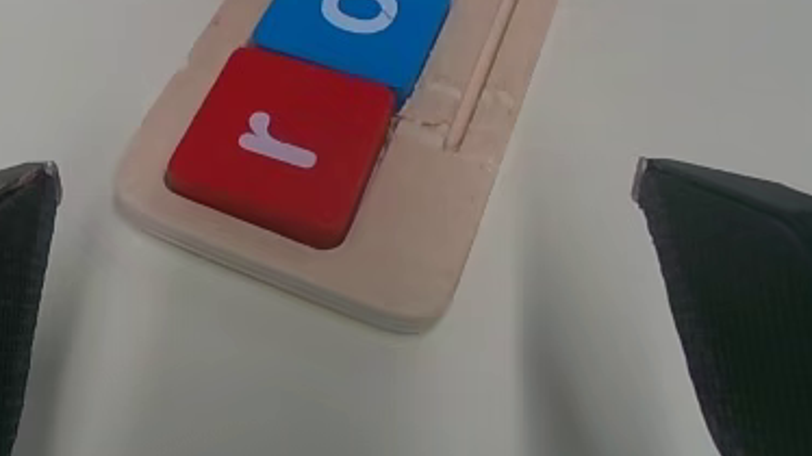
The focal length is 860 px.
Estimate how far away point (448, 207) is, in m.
0.14
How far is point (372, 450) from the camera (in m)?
0.12
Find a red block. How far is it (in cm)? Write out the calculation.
Pixel: (283, 142)
Edge pixels: (201, 109), (367, 173)
Size in the image = √((367 - 201)² + (173 - 109)²) = 178 px
True size ≈ 3.0 cm
Depth = focal length × true size / size in the image = 860 × 3.0 / 178 = 14.5 cm
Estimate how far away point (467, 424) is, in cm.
12.4
